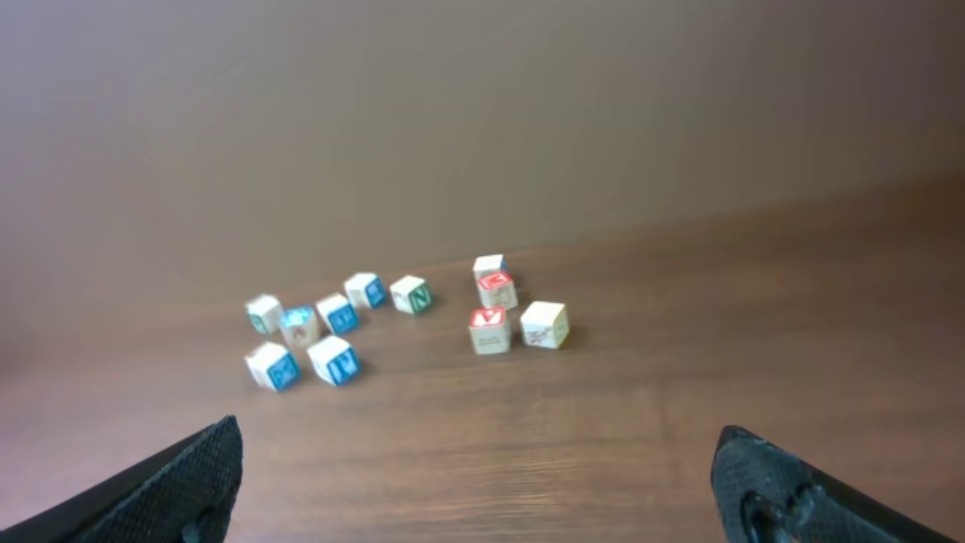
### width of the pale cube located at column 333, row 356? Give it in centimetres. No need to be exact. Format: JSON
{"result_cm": 4}

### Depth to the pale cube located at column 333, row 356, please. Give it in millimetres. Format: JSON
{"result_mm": 445}

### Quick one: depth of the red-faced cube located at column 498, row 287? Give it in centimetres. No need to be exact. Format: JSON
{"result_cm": 49}

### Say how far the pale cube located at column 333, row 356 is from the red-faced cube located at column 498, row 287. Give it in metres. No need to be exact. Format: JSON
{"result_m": 0.17}

